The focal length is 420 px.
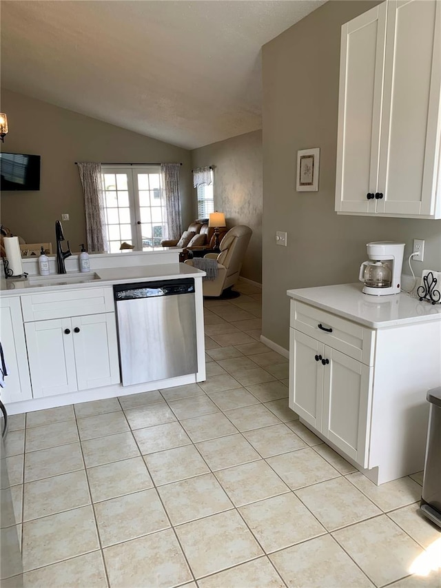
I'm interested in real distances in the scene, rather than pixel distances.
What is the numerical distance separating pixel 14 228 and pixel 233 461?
7158 mm

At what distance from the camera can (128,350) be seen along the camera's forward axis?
3.05m

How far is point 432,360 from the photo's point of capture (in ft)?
6.85

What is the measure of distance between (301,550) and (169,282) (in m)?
1.88

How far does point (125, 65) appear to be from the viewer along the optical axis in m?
4.88

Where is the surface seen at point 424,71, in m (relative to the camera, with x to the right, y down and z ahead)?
(0.88, -0.97, 1.84)

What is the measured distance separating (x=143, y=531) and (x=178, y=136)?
24.3ft

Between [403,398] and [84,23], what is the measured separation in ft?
14.1

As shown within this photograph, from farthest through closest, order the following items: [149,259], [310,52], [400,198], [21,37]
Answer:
[21,37] > [149,259] > [310,52] > [400,198]

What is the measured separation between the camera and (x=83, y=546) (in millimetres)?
1800

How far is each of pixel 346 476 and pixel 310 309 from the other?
89 cm

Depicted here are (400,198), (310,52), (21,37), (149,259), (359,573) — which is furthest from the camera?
(21,37)

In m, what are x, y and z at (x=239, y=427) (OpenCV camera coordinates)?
(0.12, 0.85, 2.71)

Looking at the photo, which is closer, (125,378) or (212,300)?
(125,378)

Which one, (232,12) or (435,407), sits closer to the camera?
(435,407)

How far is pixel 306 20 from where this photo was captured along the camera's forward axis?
3.02 meters

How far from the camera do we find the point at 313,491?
2104mm

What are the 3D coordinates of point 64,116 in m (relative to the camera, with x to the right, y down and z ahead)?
(-2.95, -3.36, 8.00)

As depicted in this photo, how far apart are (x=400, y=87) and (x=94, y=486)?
246cm

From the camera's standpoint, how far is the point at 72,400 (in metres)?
3.06

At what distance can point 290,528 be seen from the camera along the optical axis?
187 centimetres

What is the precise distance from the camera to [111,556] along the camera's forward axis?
1744mm

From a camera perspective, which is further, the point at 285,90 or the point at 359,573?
the point at 285,90
